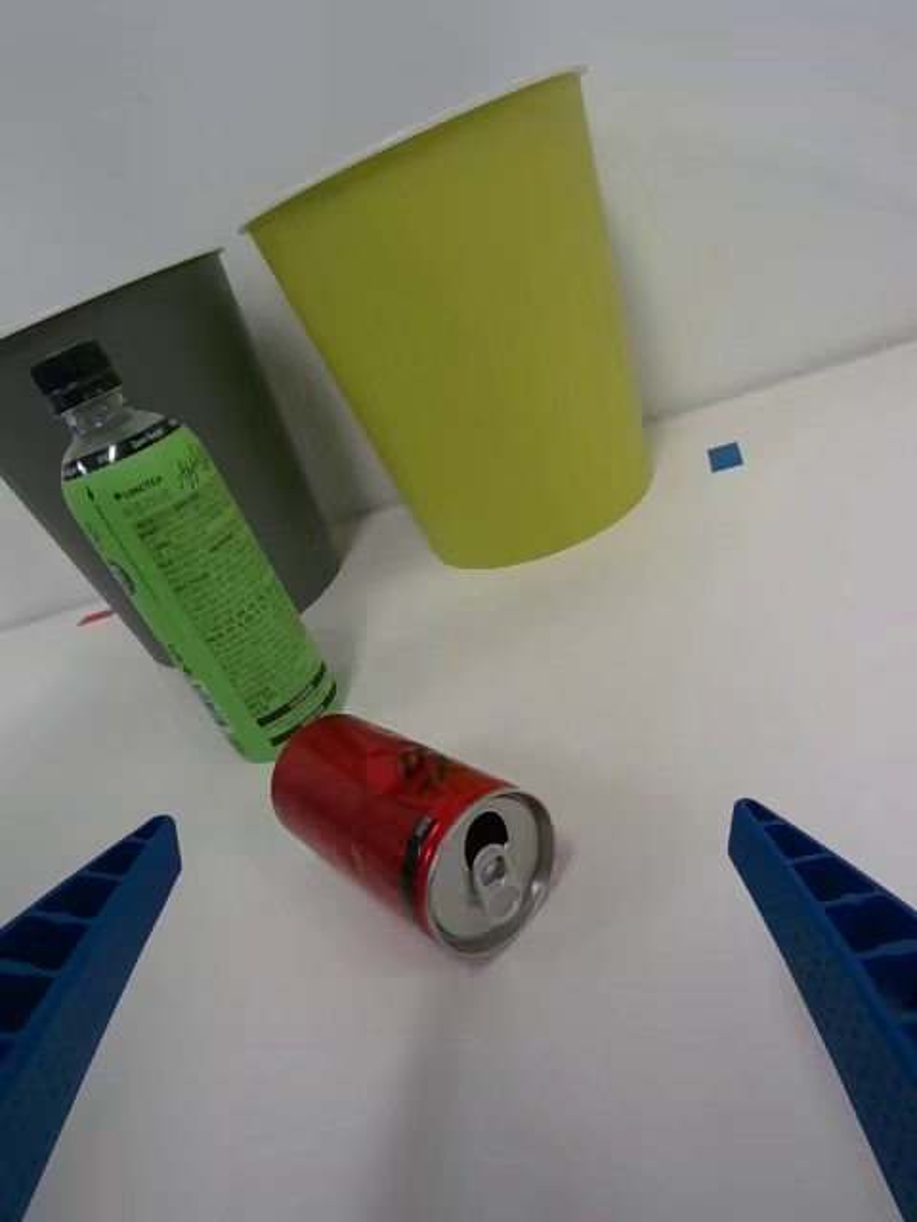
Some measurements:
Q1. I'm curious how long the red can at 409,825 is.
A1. The length of the red can at 409,825 is about 11.0 centimetres.

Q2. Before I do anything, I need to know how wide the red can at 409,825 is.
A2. The span of the red can at 409,825 from edge to edge is 5.0 centimetres.

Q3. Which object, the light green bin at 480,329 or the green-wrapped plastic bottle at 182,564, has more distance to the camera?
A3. Seen from the camera, of the light green bin at 480,329 and the green-wrapped plastic bottle at 182,564 the further one is the light green bin.

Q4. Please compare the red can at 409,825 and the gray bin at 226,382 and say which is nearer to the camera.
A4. Looking at the red can at 409,825 and the gray bin at 226,382, what sits nearer the lens is the red can.

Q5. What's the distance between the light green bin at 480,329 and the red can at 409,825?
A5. A straight line from the light green bin at 480,329 to the red can at 409,825 would be 26.4 centimetres long.

